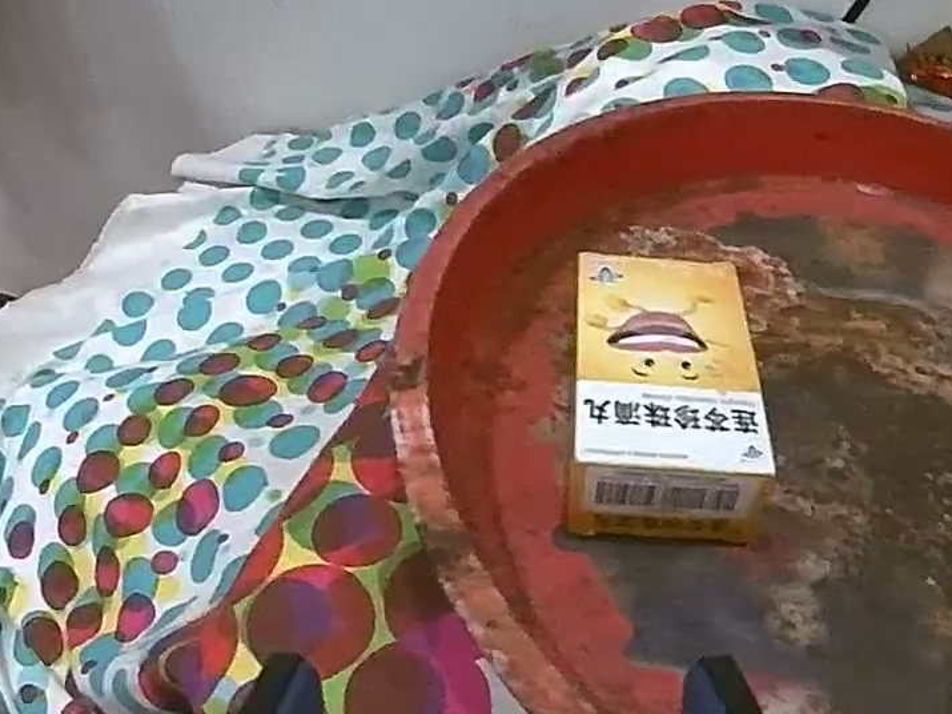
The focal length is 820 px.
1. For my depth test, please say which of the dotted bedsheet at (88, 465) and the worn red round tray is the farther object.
dotted bedsheet
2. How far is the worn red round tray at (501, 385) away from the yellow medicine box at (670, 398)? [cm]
6.4
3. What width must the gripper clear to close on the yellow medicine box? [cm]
5.1
